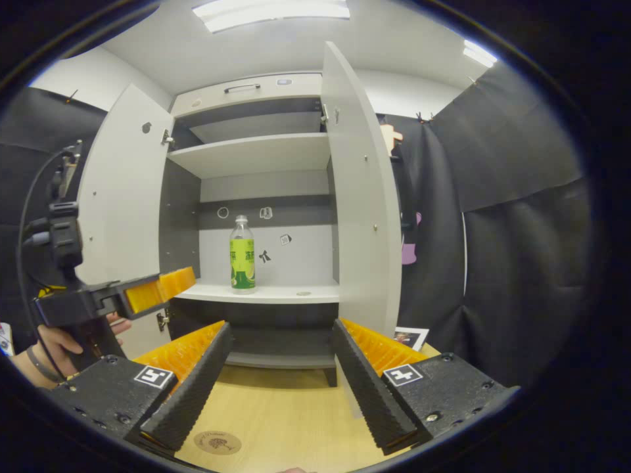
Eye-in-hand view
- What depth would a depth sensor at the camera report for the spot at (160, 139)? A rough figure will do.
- ~16 inches
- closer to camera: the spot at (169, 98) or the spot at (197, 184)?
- the spot at (169, 98)
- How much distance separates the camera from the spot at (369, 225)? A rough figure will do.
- ~11 inches
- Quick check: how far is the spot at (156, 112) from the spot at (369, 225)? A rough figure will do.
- ~24 inches
